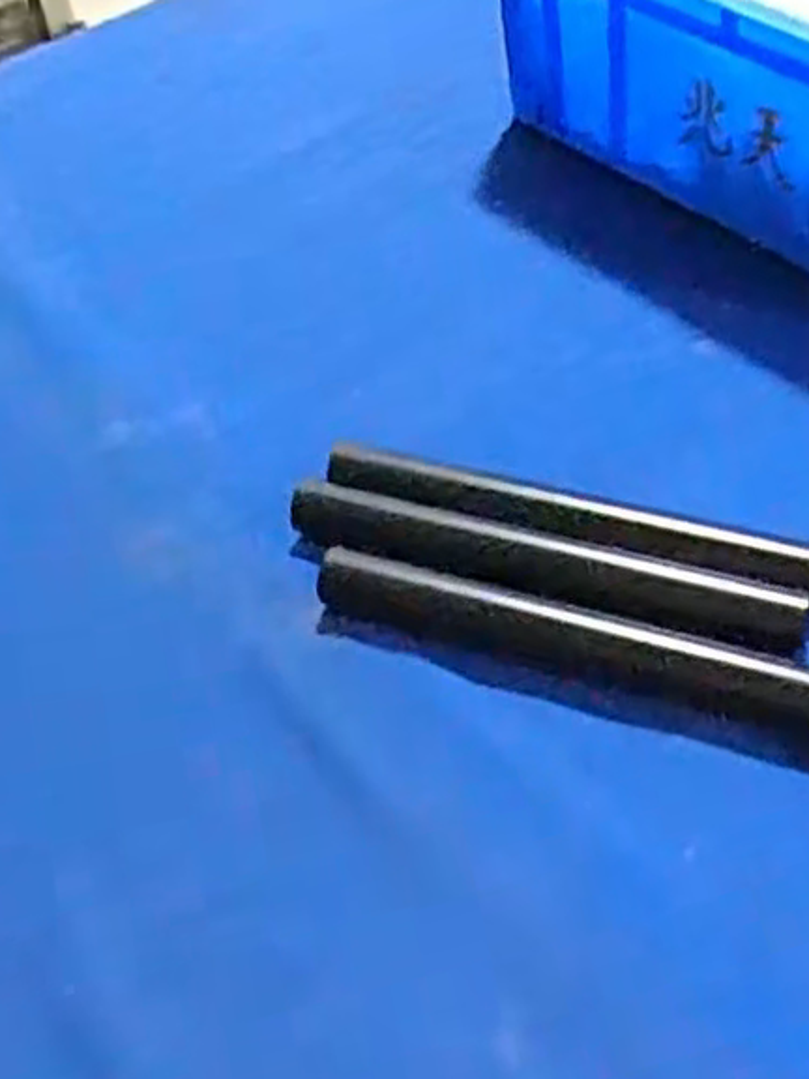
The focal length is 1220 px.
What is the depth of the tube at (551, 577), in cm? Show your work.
Opposite edges: (292, 507), (807, 629)
Physical size ≈ 21.9 cm
Size in pixels = √((807 - 292)² + (629 - 507)²) = 529 px
Depth = focal length · physical size / size in pixels = 1220 · 21.9 / 529 = 50.5 cm
